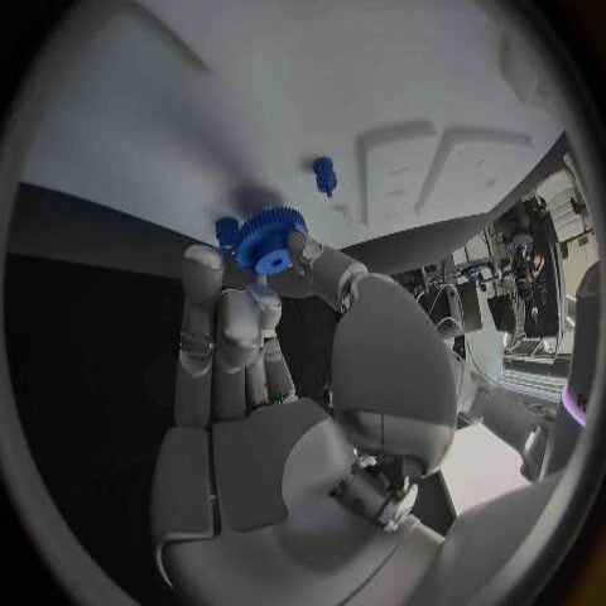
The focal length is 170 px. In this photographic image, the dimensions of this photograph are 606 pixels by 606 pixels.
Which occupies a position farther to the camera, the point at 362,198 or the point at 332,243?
the point at 332,243

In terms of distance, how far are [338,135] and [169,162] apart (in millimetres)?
100

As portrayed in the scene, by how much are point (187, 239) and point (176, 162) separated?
0.317 ft

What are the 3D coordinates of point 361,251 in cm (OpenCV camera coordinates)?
(11.5, -7.4, 29.3)

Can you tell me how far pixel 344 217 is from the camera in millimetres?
173

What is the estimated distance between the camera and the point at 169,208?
0.331 feet

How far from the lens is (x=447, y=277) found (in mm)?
923

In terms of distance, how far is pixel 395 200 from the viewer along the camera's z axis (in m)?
0.139

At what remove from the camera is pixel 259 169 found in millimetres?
97

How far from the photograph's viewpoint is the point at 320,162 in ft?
0.317

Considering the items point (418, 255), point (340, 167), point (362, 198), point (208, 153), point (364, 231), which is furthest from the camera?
point (418, 255)

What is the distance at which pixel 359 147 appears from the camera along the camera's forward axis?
89 millimetres

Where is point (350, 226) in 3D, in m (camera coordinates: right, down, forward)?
(0.063, -0.074, 0.195)

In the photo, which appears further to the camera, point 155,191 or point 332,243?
point 332,243

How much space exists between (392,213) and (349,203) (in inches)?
2.34

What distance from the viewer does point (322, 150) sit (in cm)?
9.1

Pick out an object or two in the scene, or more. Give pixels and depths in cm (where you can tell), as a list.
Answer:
- board [418, 77]
- gear [270, 239]: 11.5 cm
- short blue peg [227, 231]: 13.4 cm

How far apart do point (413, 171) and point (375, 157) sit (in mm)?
41
